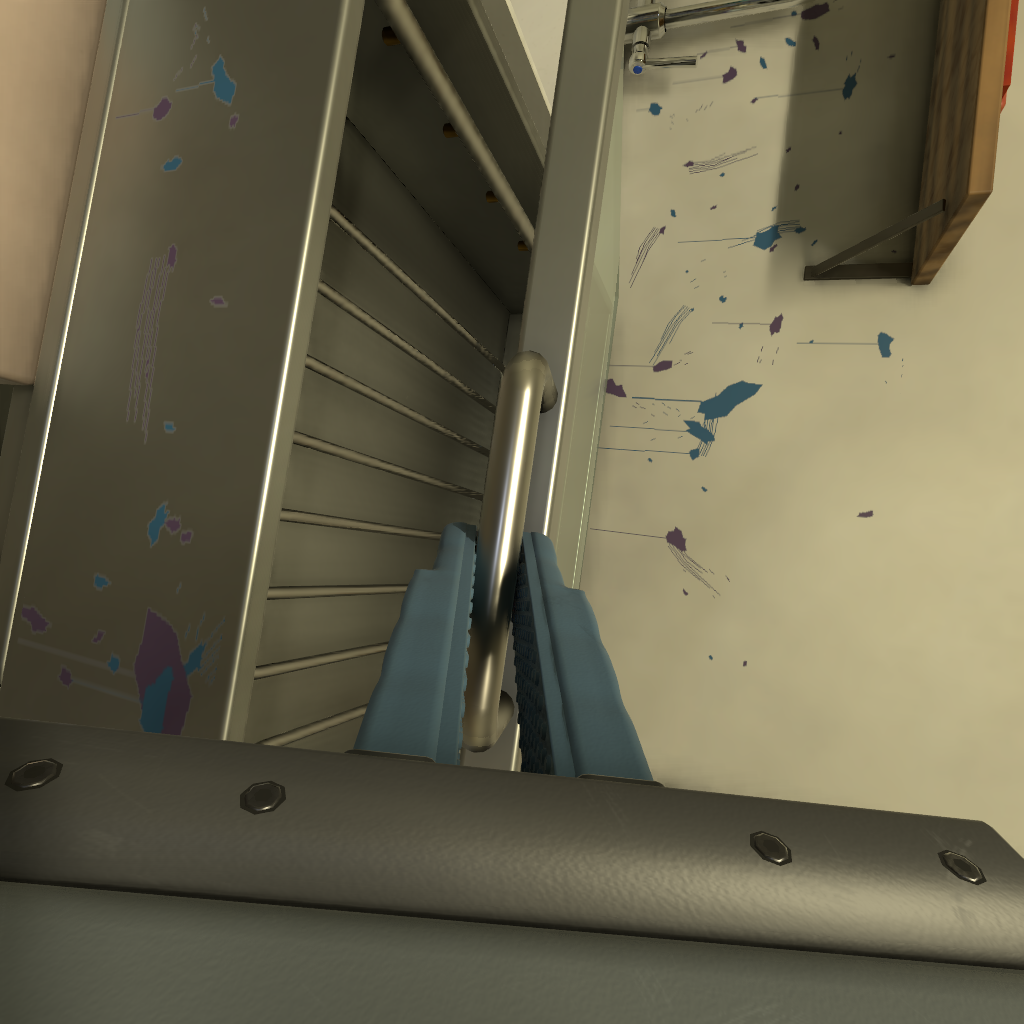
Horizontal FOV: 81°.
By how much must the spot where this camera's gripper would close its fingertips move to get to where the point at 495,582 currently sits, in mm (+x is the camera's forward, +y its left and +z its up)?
(-28, -1, -5)

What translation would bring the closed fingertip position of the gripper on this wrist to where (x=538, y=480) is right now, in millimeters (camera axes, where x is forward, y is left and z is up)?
(20, -16, 29)

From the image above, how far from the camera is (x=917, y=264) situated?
751 mm

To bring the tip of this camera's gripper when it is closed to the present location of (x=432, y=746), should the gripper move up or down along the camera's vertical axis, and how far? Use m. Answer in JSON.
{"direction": "down", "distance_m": 0.020}

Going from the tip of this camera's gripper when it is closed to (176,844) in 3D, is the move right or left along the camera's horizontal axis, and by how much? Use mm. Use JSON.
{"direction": "left", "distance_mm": 27}

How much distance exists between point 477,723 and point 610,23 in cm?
27.0

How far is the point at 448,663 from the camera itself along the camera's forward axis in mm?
118

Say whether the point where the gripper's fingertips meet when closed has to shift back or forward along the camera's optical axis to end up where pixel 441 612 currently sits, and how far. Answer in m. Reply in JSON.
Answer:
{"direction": "back", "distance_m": 0.071}

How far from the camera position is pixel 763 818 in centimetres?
7.4

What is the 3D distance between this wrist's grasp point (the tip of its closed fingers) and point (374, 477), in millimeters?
448

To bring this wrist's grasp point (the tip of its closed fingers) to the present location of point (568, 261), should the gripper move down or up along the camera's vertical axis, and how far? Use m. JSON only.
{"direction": "up", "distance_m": 0.115}

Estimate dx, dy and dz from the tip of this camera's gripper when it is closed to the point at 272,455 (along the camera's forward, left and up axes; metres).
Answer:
(0.067, 0.105, 0.043)

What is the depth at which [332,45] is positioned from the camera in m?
0.285

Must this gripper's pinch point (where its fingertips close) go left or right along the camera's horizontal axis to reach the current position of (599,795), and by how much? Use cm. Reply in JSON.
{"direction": "right", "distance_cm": 1.7}

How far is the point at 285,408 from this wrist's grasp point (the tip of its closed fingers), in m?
0.138

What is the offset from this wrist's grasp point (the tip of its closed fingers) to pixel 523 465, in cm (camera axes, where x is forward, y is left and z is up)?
(-2.4, -1.0, 3.1)

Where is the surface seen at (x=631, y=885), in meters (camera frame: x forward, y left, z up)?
(0.062, -0.012, -0.039)

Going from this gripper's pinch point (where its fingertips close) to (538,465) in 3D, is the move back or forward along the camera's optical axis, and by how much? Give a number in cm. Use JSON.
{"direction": "forward", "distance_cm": 2.0}

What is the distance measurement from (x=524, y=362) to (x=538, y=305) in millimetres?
57
